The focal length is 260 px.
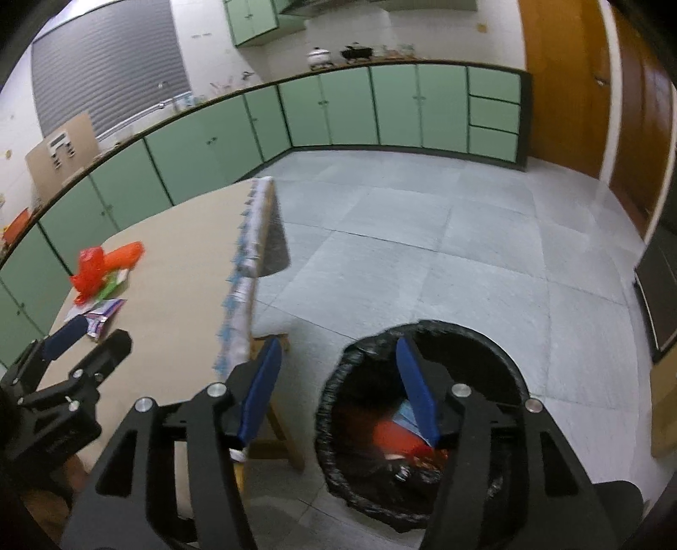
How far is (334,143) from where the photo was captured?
211.8cm

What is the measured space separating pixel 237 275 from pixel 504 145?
76.43 inches

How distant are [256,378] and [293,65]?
3.112m

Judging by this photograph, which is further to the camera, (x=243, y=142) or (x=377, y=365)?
(x=243, y=142)

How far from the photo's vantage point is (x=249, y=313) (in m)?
0.247

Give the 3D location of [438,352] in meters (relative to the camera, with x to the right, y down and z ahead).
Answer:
(0.176, 0.134, 0.427)

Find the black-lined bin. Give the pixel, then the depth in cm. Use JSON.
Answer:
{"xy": [486, 363], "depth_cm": 37.7}

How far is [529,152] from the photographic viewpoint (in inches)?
65.09

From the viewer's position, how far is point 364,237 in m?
1.134

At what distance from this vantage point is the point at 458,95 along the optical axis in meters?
1.326

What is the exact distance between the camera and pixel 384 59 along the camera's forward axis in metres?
1.410

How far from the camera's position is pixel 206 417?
0.195 feet

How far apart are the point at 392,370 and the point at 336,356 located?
332mm

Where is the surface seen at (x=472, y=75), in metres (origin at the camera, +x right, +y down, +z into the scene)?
(0.877, -1.337, 1.159)

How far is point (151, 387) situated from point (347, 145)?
7.473ft

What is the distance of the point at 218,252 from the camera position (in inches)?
12.65

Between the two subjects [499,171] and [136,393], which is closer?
[136,393]

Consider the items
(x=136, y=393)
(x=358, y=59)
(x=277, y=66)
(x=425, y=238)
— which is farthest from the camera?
(x=277, y=66)
